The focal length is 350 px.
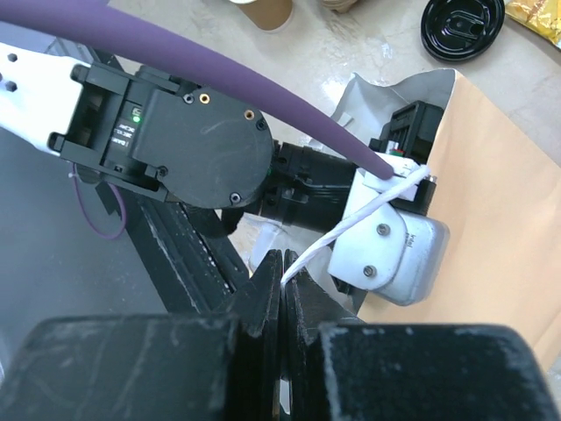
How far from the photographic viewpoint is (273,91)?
82 millimetres

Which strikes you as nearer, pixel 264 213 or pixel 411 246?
pixel 411 246

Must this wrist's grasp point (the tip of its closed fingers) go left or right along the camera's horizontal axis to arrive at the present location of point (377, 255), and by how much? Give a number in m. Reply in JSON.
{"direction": "right", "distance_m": 0.043}

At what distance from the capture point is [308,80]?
0.508m

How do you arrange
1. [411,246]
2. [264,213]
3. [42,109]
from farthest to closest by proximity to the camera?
[264,213], [42,109], [411,246]

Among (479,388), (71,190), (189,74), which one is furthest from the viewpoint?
(71,190)

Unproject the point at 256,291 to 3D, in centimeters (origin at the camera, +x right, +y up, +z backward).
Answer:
(-0.9, -2.1, -9.6)

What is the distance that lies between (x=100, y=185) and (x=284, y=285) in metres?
0.627

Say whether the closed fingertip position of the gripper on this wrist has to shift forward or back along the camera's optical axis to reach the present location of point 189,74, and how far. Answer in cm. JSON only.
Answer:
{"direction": "back", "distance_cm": 7.9}

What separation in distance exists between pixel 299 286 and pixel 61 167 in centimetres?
73.1

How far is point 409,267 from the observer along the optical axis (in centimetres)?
15.2

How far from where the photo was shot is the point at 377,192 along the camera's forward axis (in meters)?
0.159

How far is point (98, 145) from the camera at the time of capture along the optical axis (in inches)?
7.22

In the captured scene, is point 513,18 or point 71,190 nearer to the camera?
point 513,18

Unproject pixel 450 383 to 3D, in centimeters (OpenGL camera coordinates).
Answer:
(1.4, -1.5, -3.0)

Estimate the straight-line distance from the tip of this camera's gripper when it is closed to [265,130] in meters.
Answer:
0.058

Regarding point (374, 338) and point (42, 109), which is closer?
point (374, 338)

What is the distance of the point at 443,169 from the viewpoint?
210 millimetres

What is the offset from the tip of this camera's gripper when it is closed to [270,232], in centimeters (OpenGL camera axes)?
(-2.3, -0.7, -35.0)

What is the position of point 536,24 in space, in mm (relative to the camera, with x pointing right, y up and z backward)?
(285, 219, -390)

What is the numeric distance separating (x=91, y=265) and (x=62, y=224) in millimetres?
111

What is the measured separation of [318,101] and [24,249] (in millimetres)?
643

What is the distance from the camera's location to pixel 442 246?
154mm

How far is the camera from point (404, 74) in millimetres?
458

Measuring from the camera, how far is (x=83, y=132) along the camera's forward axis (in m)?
0.186

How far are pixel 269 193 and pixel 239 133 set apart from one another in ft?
0.252
